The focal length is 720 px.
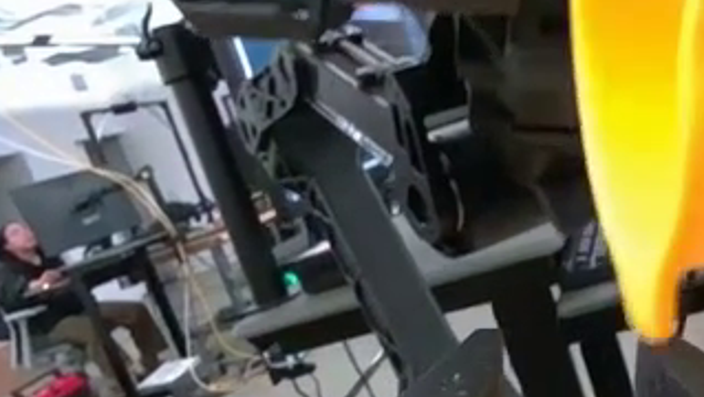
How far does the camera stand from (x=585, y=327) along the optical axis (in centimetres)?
78.3

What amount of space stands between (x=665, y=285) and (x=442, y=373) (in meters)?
0.029

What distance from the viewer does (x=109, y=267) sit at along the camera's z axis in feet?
16.137

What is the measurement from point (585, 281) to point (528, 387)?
0.143m

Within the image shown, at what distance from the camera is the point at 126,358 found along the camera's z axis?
194.74 inches

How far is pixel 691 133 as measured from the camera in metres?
0.068

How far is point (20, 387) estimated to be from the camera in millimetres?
5092

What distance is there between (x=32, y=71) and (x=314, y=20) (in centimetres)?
551.7

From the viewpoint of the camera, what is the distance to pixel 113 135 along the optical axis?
5288 mm

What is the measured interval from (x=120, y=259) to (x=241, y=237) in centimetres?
409.9

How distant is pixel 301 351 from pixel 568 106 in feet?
2.893

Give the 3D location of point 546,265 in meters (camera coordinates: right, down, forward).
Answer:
(0.219, 0.075, 0.783)

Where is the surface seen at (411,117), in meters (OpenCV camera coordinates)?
(0.025, -0.032, 0.294)

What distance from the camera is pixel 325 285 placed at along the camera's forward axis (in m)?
1.052

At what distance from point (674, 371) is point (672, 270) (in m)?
0.013

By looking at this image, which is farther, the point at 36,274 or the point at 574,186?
the point at 36,274

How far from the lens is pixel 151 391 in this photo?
481.7 cm

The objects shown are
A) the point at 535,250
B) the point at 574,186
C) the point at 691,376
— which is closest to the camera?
the point at 691,376

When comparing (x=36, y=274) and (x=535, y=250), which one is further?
(x=36, y=274)

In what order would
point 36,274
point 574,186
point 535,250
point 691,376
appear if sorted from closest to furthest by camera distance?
point 691,376
point 574,186
point 535,250
point 36,274

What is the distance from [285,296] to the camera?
1.072 m

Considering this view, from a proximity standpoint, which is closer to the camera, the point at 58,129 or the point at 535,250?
the point at 535,250

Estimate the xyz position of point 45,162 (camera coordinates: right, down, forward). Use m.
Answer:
(-2.004, -0.229, 5.305)
